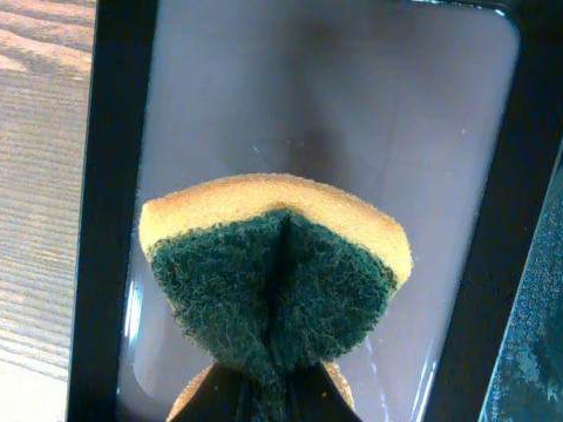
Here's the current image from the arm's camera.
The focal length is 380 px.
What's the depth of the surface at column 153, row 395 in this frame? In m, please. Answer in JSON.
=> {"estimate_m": 0.219}
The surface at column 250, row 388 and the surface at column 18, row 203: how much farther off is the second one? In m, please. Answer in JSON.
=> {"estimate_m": 0.139}
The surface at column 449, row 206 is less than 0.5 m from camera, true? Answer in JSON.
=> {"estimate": true}
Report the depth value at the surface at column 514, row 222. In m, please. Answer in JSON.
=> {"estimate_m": 0.163}
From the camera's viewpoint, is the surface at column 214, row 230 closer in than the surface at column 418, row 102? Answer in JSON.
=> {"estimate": true}
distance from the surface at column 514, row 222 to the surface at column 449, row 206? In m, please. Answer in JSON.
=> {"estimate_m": 0.031}
